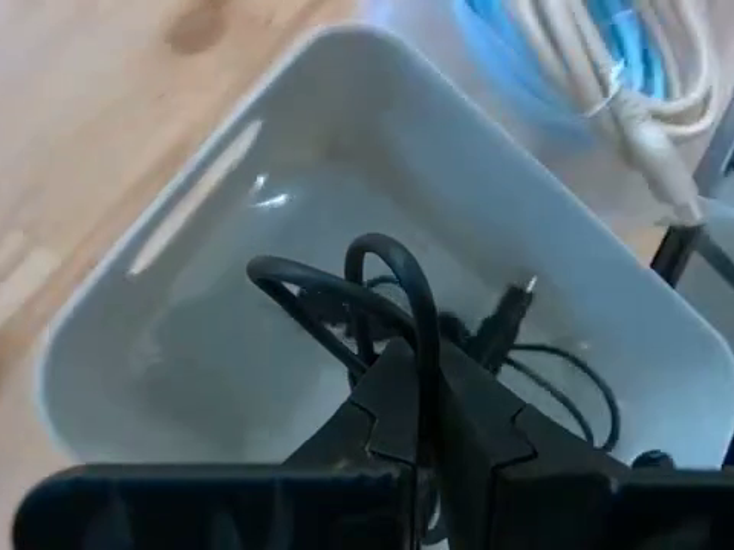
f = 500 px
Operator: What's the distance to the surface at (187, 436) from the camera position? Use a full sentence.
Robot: Relative to the camera, the surface at (187, 436) sits at a depth of 18.5 cm.
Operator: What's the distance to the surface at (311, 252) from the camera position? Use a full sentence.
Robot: Relative to the camera, the surface at (311, 252) sits at a depth of 21.4 cm.
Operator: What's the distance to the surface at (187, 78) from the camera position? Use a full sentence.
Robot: Relative to the camera, the surface at (187, 78) sits at a depth of 20.9 cm.
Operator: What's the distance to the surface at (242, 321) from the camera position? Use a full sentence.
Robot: Relative to the camera, the surface at (242, 321) sits at a depth of 20.1 cm.
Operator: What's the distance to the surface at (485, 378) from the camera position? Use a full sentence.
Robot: Relative to the camera, the surface at (485, 378) sits at a depth of 8.2 cm.
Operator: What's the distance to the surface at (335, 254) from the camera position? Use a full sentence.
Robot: Relative to the camera, the surface at (335, 254) sits at a depth of 21.7 cm.
